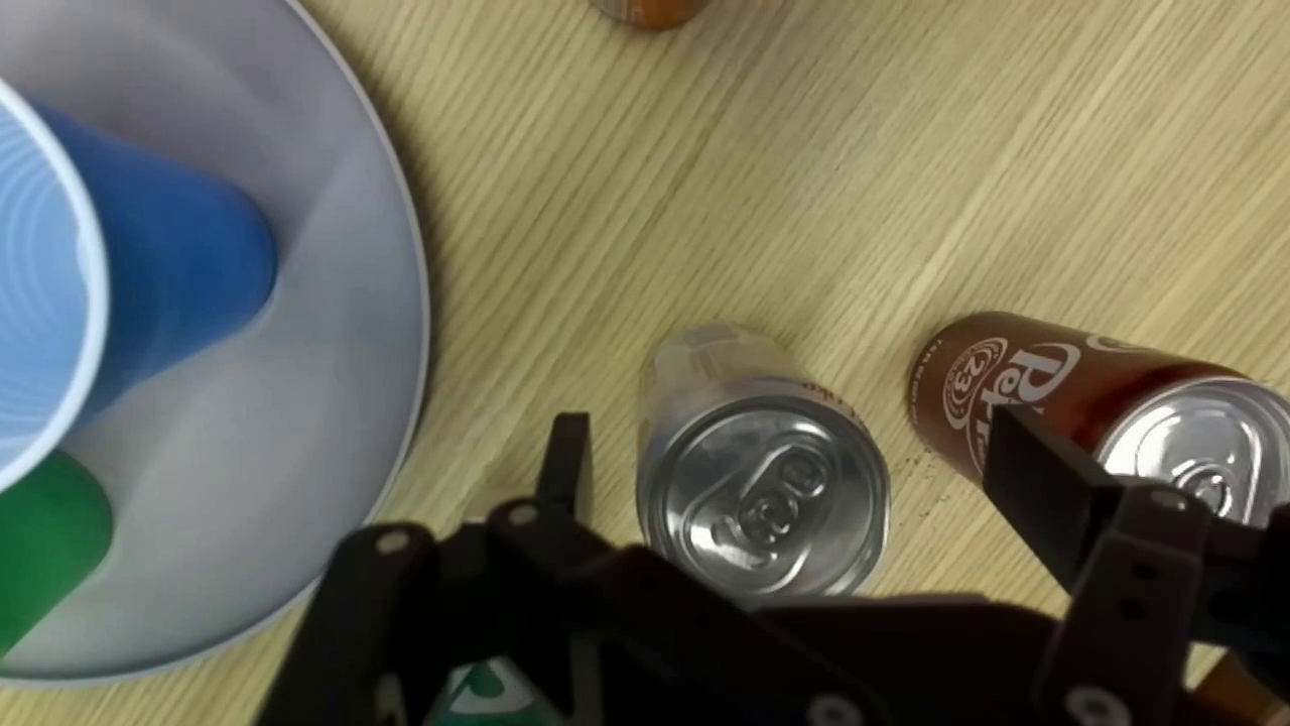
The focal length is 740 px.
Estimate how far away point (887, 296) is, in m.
0.261
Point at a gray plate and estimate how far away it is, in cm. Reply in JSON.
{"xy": [244, 455], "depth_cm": 25.9}
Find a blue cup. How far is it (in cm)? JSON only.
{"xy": [136, 240], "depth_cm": 14.8}
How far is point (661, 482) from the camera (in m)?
0.160
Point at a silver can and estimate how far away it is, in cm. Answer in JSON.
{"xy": [763, 485], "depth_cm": 16.0}
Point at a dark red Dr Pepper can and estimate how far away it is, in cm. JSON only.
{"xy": [1166, 414], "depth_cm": 16.4}
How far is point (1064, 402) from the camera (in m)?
0.179
